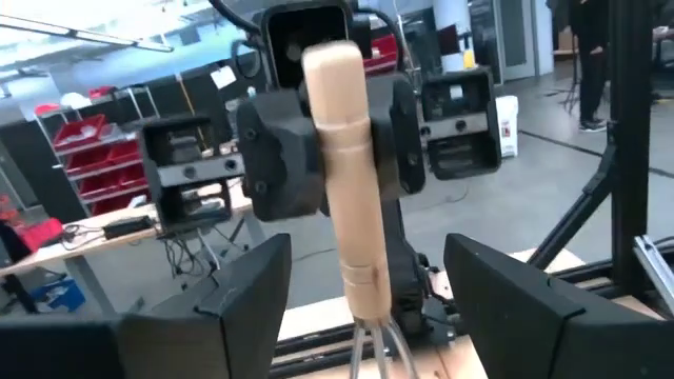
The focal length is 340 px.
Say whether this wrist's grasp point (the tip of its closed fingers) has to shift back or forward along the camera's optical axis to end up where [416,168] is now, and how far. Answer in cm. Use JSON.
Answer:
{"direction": "forward", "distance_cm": 5.0}

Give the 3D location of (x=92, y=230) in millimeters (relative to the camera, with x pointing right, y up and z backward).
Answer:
(-1498, -226, -2041)

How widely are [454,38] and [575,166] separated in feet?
5.645

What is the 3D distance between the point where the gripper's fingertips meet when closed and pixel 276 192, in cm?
6.6

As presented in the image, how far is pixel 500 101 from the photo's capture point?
348.5 centimetres

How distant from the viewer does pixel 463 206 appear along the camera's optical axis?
2.918 metres

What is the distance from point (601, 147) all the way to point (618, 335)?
411.1 centimetres

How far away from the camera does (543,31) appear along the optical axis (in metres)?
5.148

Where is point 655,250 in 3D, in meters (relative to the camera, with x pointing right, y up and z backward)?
(0.480, -0.087, -0.513)

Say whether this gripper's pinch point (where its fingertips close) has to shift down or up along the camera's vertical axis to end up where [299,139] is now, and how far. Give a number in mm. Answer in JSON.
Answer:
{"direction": "up", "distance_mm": 35}

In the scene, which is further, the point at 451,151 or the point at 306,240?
the point at 306,240

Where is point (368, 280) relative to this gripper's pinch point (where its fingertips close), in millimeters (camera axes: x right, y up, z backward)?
(-1, -11, -6)

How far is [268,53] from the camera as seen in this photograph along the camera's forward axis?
184 mm

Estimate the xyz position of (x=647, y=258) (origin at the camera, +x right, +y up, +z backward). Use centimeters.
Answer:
(46.5, -10.0, -51.1)

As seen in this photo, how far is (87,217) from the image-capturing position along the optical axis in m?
4.388

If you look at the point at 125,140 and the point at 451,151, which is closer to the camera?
the point at 451,151

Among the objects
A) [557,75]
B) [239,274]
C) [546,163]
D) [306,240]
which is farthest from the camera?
[557,75]

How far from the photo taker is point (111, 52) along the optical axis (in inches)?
166.37

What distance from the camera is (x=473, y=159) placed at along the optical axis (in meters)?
0.191

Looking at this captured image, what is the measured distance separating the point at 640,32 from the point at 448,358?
0.519 metres

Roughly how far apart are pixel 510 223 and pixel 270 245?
106.96 inches

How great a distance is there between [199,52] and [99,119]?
4.895 feet

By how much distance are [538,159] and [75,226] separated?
3.984m

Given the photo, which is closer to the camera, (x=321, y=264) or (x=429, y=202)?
(x=321, y=264)

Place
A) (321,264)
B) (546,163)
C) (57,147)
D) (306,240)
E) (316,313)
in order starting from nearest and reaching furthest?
(316,313)
(321,264)
(306,240)
(546,163)
(57,147)

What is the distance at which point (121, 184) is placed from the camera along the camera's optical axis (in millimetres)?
4254

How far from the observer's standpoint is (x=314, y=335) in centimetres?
63.3
